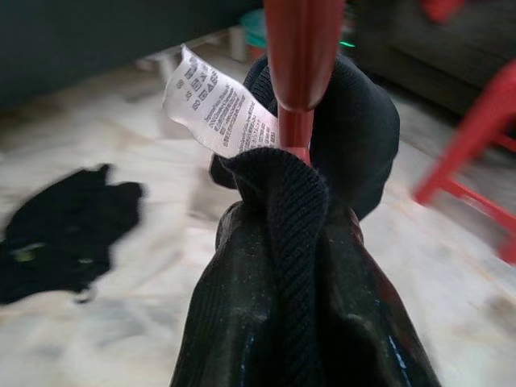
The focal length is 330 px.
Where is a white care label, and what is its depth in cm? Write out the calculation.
Pixel: (205, 100)
Edges: (199, 142), (239, 83)
Size in the image = sqrt((239 - 199)^2 + (142 - 83)^2) = 71 px
Real size: about 2.1 cm
Depth = focal length * real size / size in the image = 330 * 2.1 / 71 = 9.8 cm
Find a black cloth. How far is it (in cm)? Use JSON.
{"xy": [60, 234], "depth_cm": 90.0}
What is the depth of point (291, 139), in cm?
8.0
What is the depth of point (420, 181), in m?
1.044
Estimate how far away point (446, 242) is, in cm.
91.1
